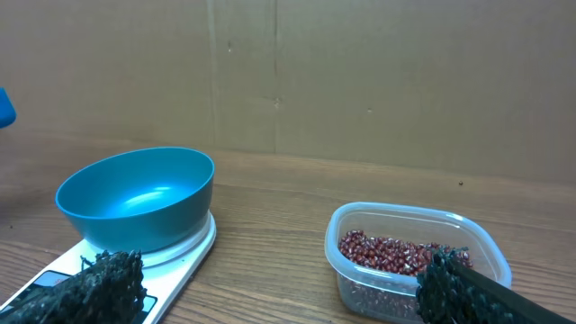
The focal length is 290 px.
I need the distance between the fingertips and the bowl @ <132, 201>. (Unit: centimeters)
36 cm
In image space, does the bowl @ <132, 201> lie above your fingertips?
yes
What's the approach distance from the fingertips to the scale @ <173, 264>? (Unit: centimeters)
17 cm
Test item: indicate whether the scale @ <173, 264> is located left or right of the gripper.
left
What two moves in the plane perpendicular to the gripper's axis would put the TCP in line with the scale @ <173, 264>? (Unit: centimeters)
13 cm left, 17 cm down
